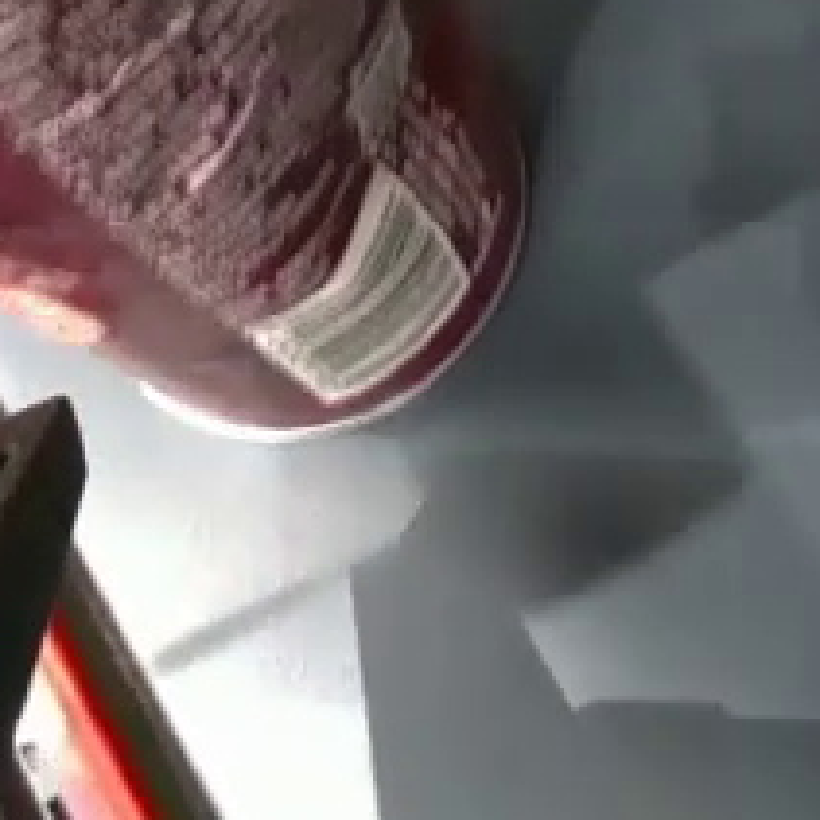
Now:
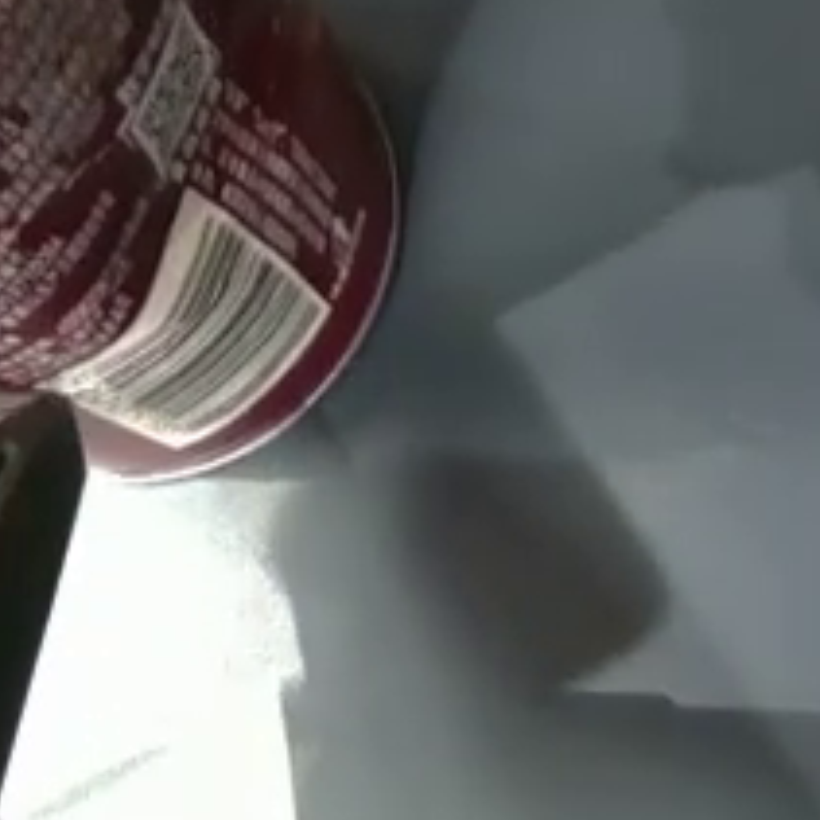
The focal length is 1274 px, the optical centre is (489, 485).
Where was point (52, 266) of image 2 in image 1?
[285, 219]
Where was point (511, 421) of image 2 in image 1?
[626, 388]
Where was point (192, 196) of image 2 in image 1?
[381, 170]
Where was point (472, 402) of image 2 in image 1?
[590, 371]
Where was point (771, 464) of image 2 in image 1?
out of view
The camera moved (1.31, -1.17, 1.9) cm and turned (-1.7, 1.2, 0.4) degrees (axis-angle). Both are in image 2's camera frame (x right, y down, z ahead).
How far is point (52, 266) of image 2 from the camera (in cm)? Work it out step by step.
Match in image 1: (285, 219)
Lens distortion: small
Corrected for the turn = (285, 219) rotated by (1.7, -1.2, -0.4) degrees = (254, 180)
Disparity in x = 254 − 52 = 202 px
Pixels from centre = 254 − 489 = -235 px
Depth = (focal length × move right − pixels from centre × move ahead) / disparity = (1274 × 1.31 − (-235) × 1.9) / 202 = (1668.94 − (-446.5)) / 202 = 2115.44 / 202 = 10.5 cm
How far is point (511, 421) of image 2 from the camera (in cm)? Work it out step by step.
Match in image 1: (626, 388)
Lens distortion: small
Corrected for the turn = (626, 388) rotated by (1.7, -1.2, -0.4) degrees = (599, 349)
Disparity in x = 599 − 511 = 88 px
Pixels from centre = 599 − 489 = 110 px
Depth = (focal length × move right − pixels from centre × move ahead) / disparity = (1274 × 1.31 − 110 × 1.9) / 88 = (1668.94 − 209) / 88 = 1459.94 / 88 = 16.6 cm
